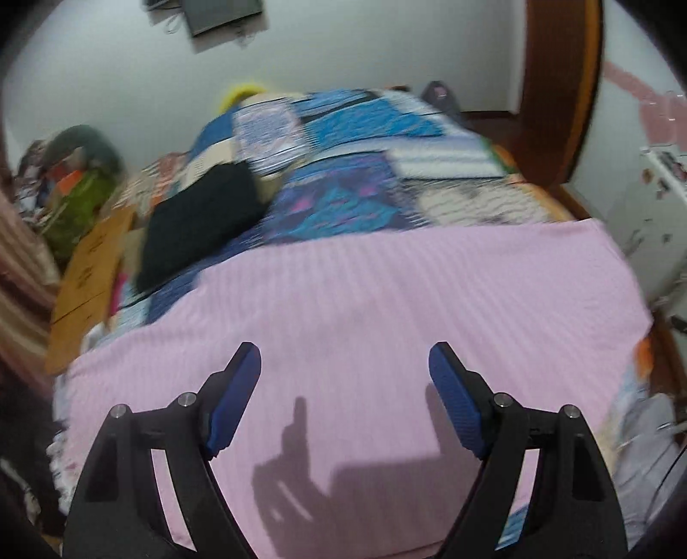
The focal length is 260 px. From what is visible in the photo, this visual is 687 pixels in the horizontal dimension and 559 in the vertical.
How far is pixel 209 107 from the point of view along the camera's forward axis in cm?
112.8

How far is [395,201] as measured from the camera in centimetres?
33.0

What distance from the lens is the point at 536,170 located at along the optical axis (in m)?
1.20

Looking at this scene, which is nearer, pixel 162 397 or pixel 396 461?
pixel 396 461

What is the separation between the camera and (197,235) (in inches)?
13.27

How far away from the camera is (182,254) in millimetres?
329

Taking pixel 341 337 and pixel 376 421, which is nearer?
pixel 376 421

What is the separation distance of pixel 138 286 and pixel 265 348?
1.001 feet

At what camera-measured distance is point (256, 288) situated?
0.23 meters

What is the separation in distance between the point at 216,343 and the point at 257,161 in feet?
1.49

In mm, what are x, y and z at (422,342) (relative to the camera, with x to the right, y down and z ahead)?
(53, 44, 168)

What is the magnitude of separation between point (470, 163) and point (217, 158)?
0.56 meters

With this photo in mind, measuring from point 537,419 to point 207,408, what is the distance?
0.339 ft

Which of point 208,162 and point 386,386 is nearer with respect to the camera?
point 386,386

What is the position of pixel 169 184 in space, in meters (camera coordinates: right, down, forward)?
(-0.626, -0.334, 0.760)

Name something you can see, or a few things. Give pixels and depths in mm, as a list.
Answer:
- pink-and-white striped pants (387, 310): 187 mm
- patchwork quilt (365, 129): 462 mm
- black garment (198, 224): 346 mm

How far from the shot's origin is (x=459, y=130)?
448 millimetres

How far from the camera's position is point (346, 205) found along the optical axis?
0.32 meters
